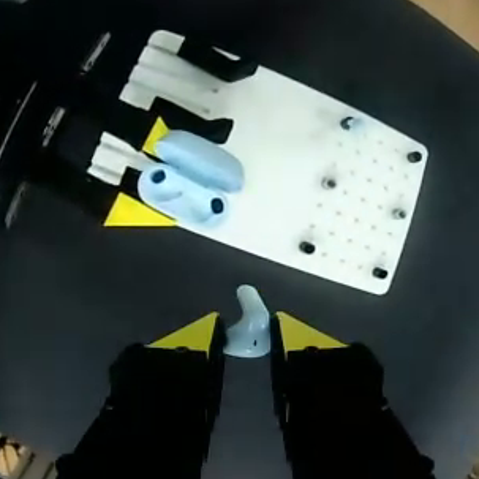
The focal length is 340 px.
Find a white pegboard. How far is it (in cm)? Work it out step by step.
Position in the image: (291, 143)
Edges: (235, 247), (296, 83)
Apparent span = √((296 - 235)² + (247 - 83)²) = 175 px
Actual span ≈ 15.9 cm
Depth = focal length · actual span / apparent span = 340 · 15.9 / 175 = 30.9 cm
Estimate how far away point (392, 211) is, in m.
0.311
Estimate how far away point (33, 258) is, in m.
0.251
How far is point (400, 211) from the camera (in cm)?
30.3
